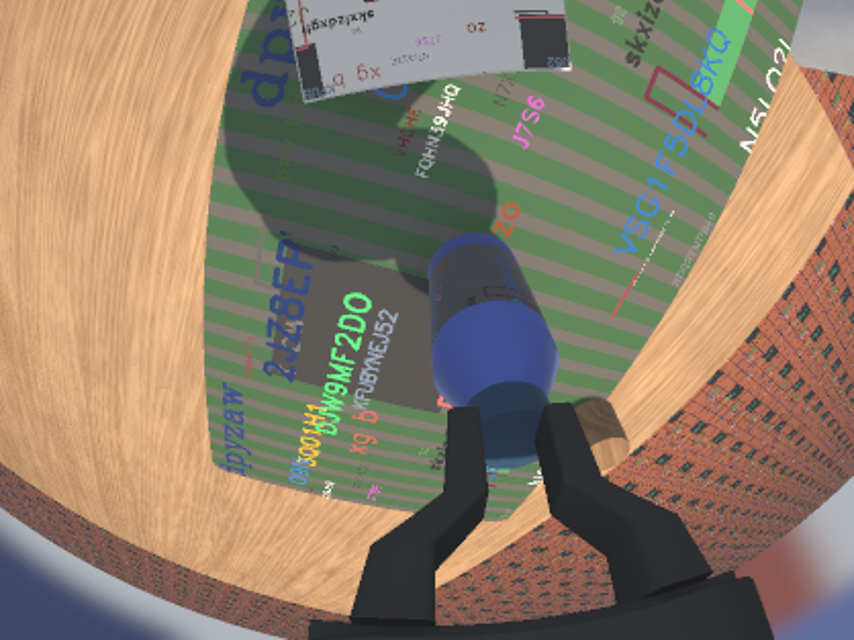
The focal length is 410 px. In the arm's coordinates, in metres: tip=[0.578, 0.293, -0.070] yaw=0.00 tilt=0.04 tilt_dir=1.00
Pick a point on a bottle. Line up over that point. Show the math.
Bottle: at (491, 344)
Going straight down, the gripper lands at: (507, 422)
Error right in the picture ≈ -0.002 m
Error up in the picture ≈ 0.009 m
Picture right, in the arm's axes = (cos(yaw), sin(yaw)) = (cos(0.00), sin(0.00)) = (1.000, 0.000)
Picture up, in the arm's axes = (-sin(yaw), cos(yaw)) = (0.000, 1.000)
Move = error right × picture right + error up × picture up = -0.002 × (1.000, 0.000) + 0.009 × (0.000, 1.000) = (-0.002, 0.009) m
Goal = tip + move = (0.578, 0.293) + (-0.002, 0.009) = (0.576, 0.302) m
Length of the move = √((-0.002)² + 0.009²) = 0.009 m
Already lined up (within 0.02 m)? 0.009 < 0.02, so yes
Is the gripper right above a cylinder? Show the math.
Cylinder: at (603, 432)
Going straight down, the gripper lands at: (507, 422)
Error right in the picture ≈ 0.094 m
Error up in the picture ≈ -0.113 m
Picture right, in the arm's axes = (cos(yaw), sin(yaw)) = (cos(0.00), sin(0.00)) = (1.000, 0.000)
Picture up, in the arm's axes = (-sin(yaw), cos(yaw)) = (0.000, 1.000)
Move = error right × picture right + error up × picture up = 0.094 × (1.000, 0.000) + (-0.113) × (0.000, 1.000) = (0.094, -0.113) m
Goal = tip + move = (0.578, 0.293) + (0.094, -0.113) = (0.672, 0.180) m
Length of the move = √(0.094² + (-0.113)²) = 0.147 m
Lined up (within 0.02 m)? 0.147 ≥ 0.02, so no
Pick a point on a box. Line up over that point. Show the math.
Box: at (425, 1)
Going straight down, the gripper lands at: (507, 422)
Error right in the picture ≈ -0.023 m
Error up in the picture ≈ 0.117 m
Picture right, in the arm's axes = (cos(yaw), sin(yaw)) = (cos(0.00), sin(0.00)) = (1.000, 0.000)
Picture up, in the arm's axes = (-sin(yaw), cos(yaw)) = (0.000, 1.000)
Move = error right × picture right + error up × picture up = -0.023 × (1.000, 0.000) + 0.117 × (0.000, 1.000) = (-0.023, 0.117) m
Goal = tip + move = (0.578, 0.293) + (-0.023, 0.117) = (0.555, 0.410) m
Length of the move = √((-0.023)² + 0.117²) = 0.119 m
Already lined up (within 0.02 m)? 0.119 ≥ 0.02, so no
